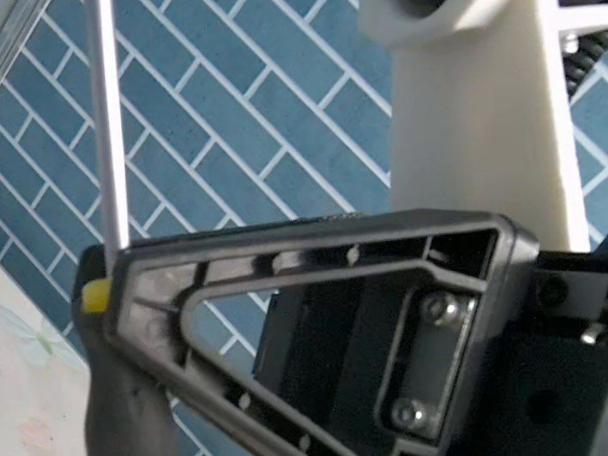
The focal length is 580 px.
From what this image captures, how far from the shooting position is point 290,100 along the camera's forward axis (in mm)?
611

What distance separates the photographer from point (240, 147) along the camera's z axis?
24.29 inches

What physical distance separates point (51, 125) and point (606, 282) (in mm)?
610

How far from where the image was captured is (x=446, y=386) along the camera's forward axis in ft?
0.395

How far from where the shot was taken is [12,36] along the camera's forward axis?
60.8 centimetres

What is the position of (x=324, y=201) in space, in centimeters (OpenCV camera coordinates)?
(1.4, -2.0, 60.8)

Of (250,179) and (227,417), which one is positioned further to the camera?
(250,179)

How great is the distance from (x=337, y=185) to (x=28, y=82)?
351 mm

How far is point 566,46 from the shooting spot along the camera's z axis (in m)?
0.154

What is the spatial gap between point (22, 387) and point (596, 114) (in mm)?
527

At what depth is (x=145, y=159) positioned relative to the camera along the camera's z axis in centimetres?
62.8

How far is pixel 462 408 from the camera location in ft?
0.403

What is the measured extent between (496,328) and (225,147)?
51.4 centimetres

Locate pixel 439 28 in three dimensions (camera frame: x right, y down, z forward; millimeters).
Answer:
(27, -39, 150)

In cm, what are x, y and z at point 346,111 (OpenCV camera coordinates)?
(3.1, -9.8, 60.7)

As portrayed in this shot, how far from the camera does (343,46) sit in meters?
0.606

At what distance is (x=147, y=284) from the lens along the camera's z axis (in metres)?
0.092

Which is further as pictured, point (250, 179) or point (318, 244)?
point (250, 179)

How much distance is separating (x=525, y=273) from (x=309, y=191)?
1.586 ft

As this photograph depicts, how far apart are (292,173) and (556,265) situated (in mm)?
486
